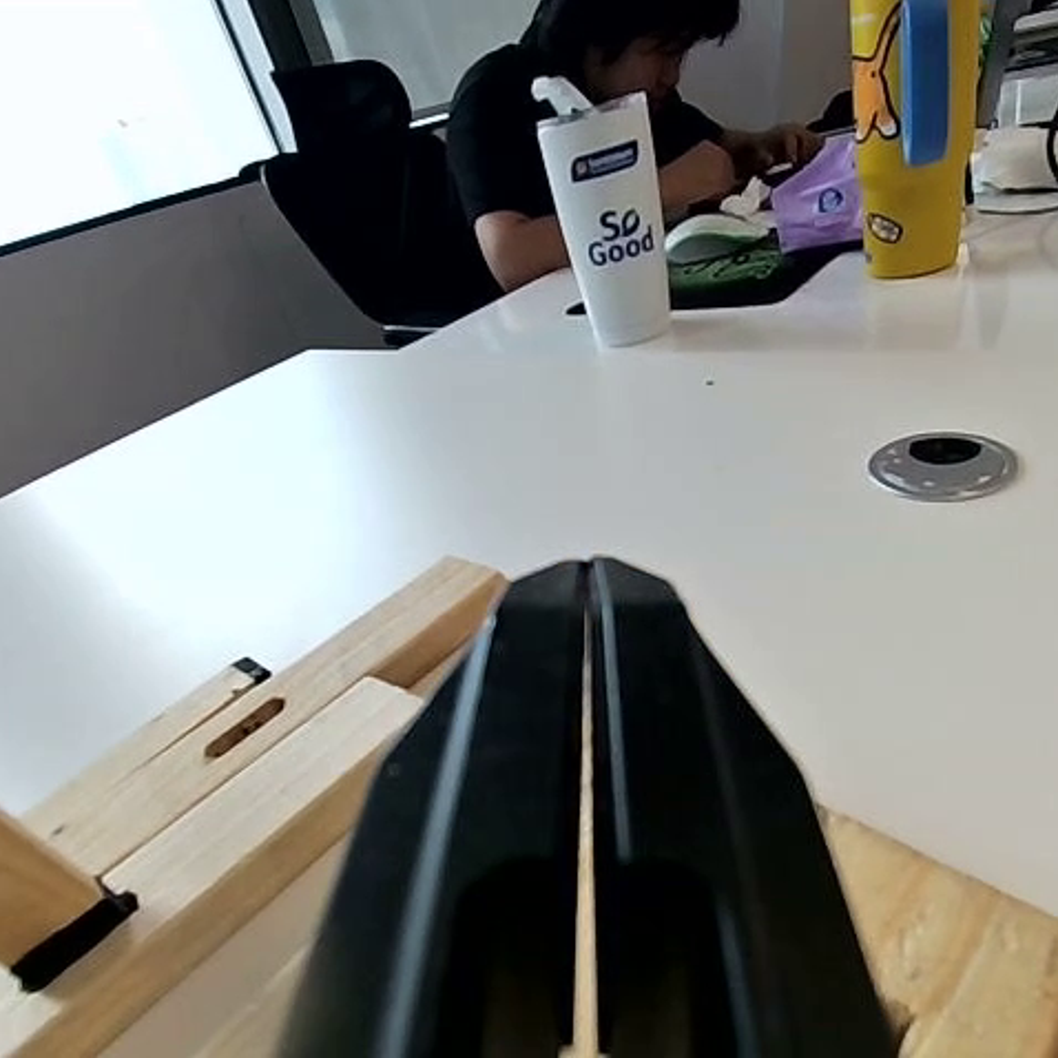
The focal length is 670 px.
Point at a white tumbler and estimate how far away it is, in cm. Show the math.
Position in the image: (598, 160)
Endpoints: (565, 236), (659, 212)
Span in the image = √((659 − 565)² + (236 − 212)²) = 97 px
True span ≈ 7.5 cm
Depth = focal length × true span ÷ span in the image = 670 × 7.5 ÷ 97 = 51.8 cm
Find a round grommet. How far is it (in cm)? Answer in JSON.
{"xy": [939, 465], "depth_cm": 29.6}
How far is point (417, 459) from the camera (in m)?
0.462
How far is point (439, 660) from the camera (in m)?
0.267
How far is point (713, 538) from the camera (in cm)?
29.7
